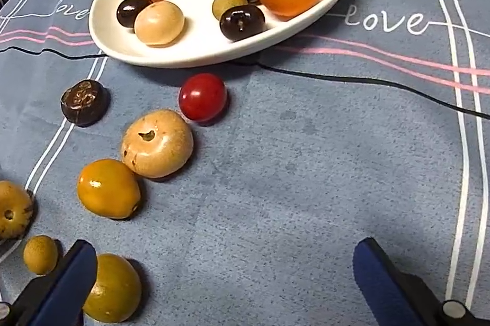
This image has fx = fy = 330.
Is the red cherry tomato near [203, 96] more than 1.7 inches wide?
a) No
b) Yes
a
Considering the location of the red cherry tomato near [203, 96], what displacement along the camera's left/right, up/down and forward/back would the brownish-yellow fruit near [6, 204] need to reach it?
a) 6 inches to the left, then 3 inches down, then 0 inches back
b) 6 inches to the right, then 3 inches up, then 0 inches back
c) 6 inches to the left, then 3 inches up, then 0 inches back
d) 6 inches to the right, then 3 inches down, then 0 inches back
b
Moving the red cherry tomato near [203, 96] toward the glossy white oval plate near [209, 39]: up or down, as seen in the picture?
a) up
b) down
a
As the image shows it, is the brownish-yellow fruit near [6, 204] left or right of the glossy white oval plate near [209, 39]?
a) left
b) right
a
